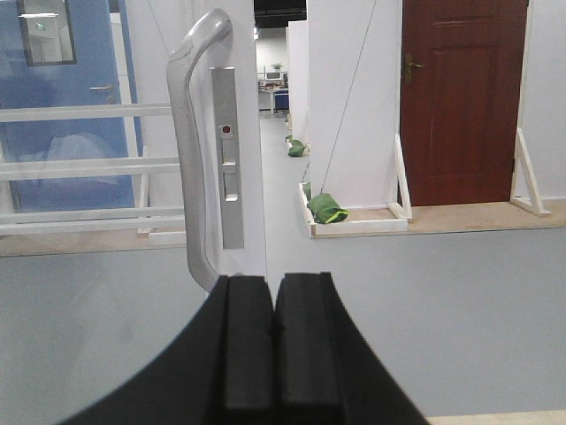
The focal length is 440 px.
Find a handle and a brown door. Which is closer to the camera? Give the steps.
Handle: at (188, 150), depth ≈ 47.0 cm
Brown door: at (460, 97), depth ≈ 296.3 cm
Compare the depths: 47.0 < 296.3
Closer: handle
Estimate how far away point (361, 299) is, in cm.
200.4
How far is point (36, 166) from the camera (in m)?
0.521
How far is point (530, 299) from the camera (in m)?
1.920
